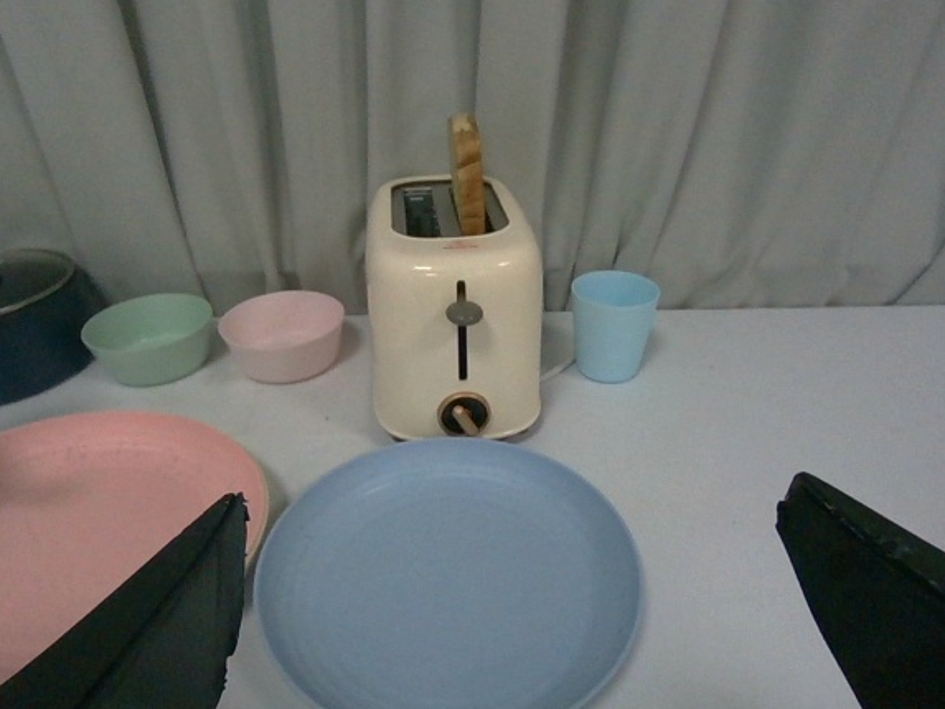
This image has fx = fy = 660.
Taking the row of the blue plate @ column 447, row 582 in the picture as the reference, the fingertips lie above it.
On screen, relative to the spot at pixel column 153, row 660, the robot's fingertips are higher.
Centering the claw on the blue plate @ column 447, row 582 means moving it 0.000 meters to the left and 0.260 meters down.
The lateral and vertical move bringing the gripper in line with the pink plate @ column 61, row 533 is 0.264 meters to the left and 0.262 meters down.
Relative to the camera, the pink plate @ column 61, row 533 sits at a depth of 0.447 meters.
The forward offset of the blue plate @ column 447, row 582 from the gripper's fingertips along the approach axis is 0.205 meters.
